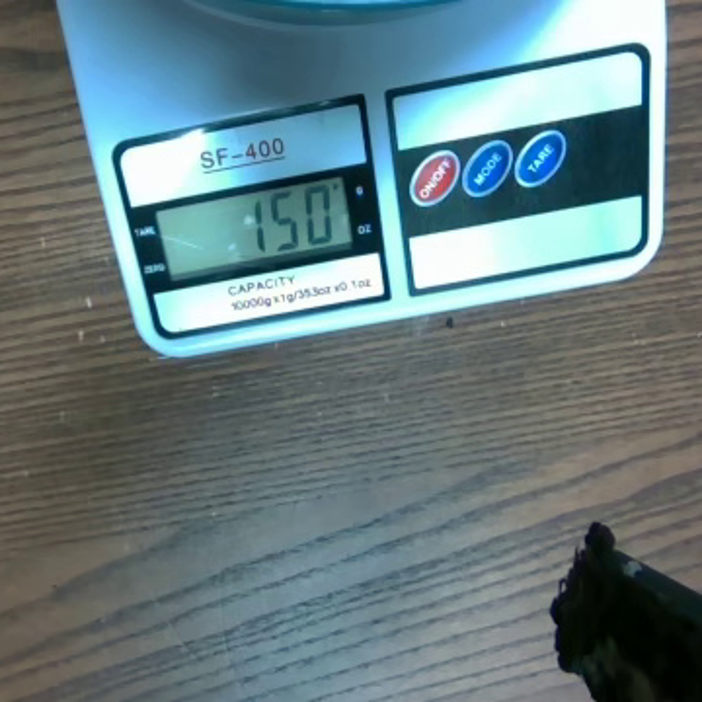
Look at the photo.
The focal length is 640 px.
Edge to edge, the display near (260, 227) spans 20 mm.
